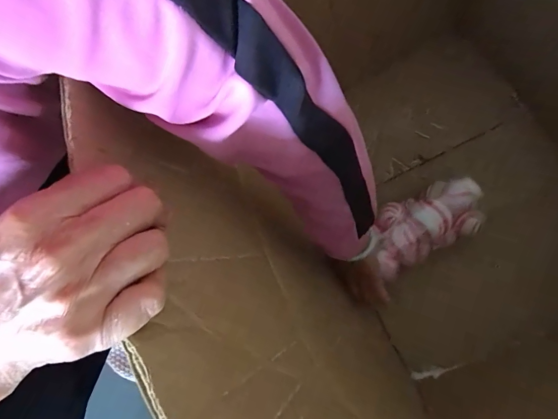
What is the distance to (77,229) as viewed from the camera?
156 mm

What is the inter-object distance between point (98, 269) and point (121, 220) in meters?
0.03

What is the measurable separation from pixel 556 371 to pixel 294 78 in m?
0.85

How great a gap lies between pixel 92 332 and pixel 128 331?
0.051 feet

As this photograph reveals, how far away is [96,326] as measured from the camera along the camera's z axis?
153mm

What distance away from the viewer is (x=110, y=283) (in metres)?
0.16

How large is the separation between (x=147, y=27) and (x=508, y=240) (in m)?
0.84

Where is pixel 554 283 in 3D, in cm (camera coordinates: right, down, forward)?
(56.5, 15.1, 70.1)

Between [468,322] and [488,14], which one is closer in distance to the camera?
[488,14]

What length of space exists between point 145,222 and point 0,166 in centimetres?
9.3

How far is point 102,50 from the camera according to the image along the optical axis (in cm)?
12.9

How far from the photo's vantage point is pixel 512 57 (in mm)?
637

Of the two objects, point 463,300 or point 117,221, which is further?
point 463,300

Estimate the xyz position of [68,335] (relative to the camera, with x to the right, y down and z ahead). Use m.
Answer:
(-0.091, 0.054, 0.148)

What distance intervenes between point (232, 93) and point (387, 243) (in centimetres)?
46.0

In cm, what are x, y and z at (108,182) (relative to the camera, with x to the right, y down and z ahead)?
(-8.7, -1.4, 17.4)

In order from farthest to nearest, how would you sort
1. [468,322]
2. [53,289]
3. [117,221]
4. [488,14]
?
[468,322] > [488,14] > [117,221] > [53,289]

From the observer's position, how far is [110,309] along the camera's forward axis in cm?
15.6

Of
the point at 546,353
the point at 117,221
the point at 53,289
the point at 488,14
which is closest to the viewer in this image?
the point at 53,289

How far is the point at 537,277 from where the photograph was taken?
28.57 inches

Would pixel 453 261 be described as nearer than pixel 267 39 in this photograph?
No

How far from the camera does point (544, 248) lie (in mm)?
705

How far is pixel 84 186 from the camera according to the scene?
0.17 metres
